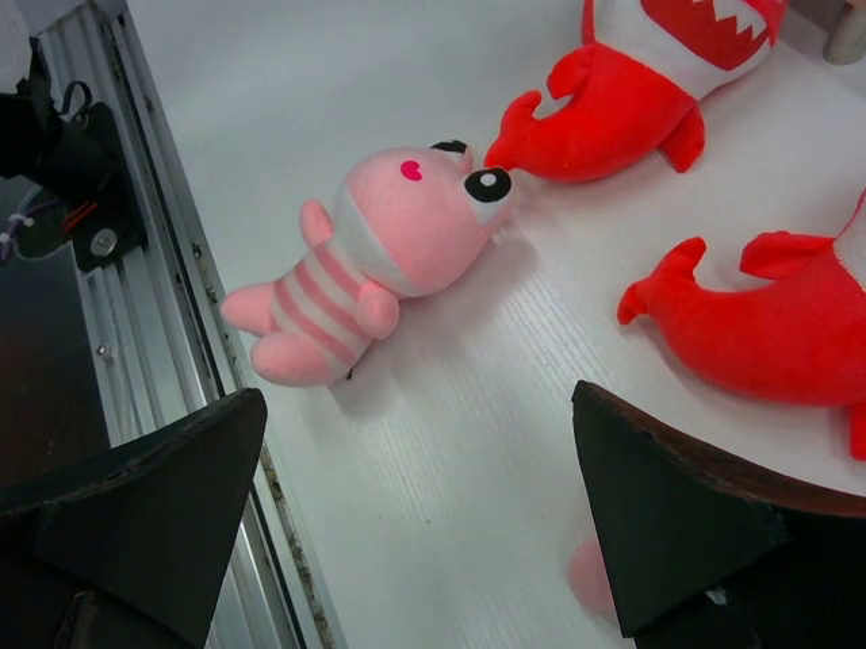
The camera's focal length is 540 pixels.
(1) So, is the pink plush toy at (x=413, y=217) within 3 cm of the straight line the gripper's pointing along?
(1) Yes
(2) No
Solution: 2
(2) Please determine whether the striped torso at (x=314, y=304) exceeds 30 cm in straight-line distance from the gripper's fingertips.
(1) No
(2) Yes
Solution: 1
